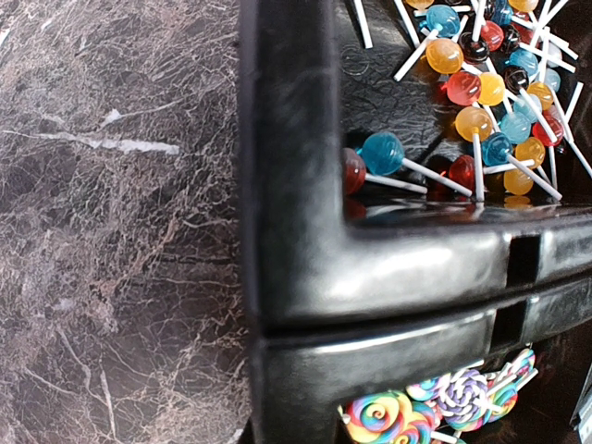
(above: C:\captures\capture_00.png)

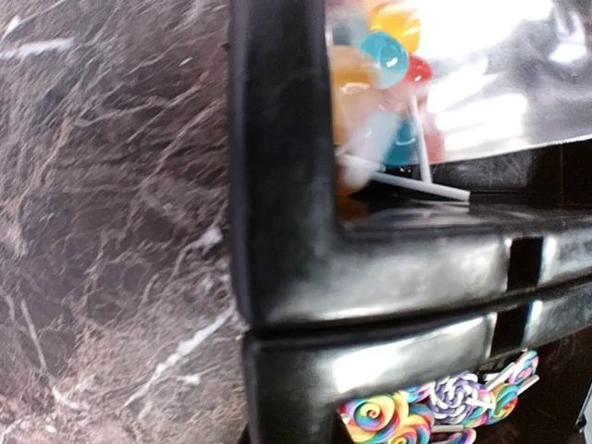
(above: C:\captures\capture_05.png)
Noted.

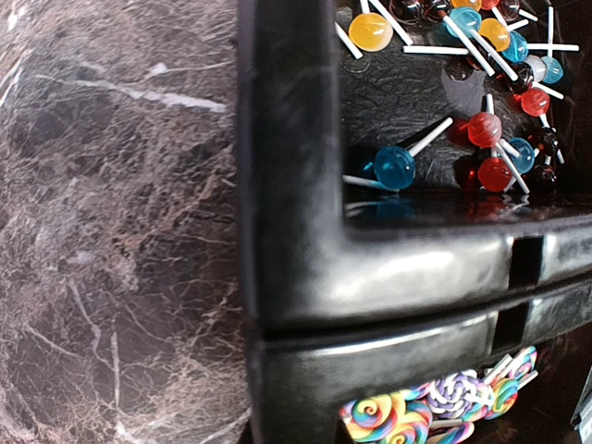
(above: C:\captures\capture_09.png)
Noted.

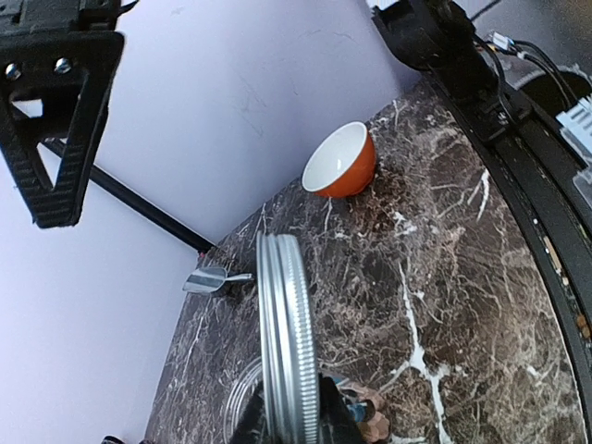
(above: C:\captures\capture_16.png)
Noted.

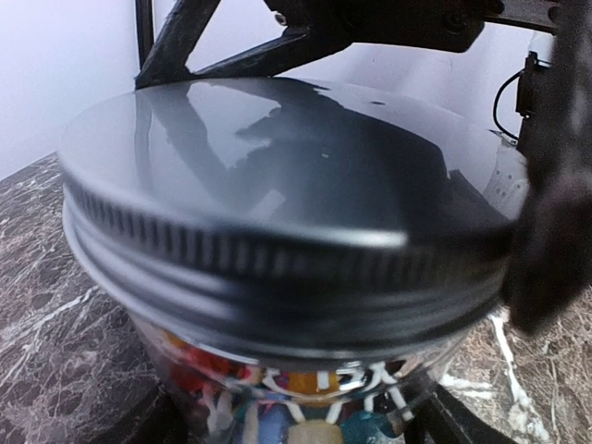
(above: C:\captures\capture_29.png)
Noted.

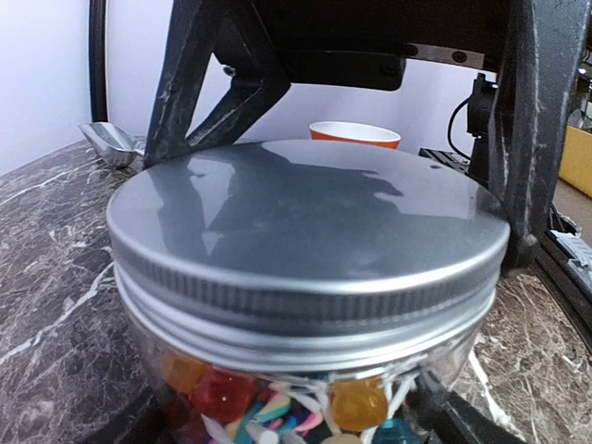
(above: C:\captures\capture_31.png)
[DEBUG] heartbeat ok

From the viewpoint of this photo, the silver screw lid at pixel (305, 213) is 2 in away.
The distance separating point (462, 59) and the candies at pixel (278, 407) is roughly 5 in.
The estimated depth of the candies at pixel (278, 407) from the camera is 2 in.
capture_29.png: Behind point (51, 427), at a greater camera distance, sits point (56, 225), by 6 in.
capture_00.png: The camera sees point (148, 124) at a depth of 5 in.
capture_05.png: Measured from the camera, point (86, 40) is 4 in away.
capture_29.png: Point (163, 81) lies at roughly 3 in from the camera.
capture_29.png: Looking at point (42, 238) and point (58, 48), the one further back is point (58, 48).
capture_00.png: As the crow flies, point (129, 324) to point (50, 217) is 3 in.
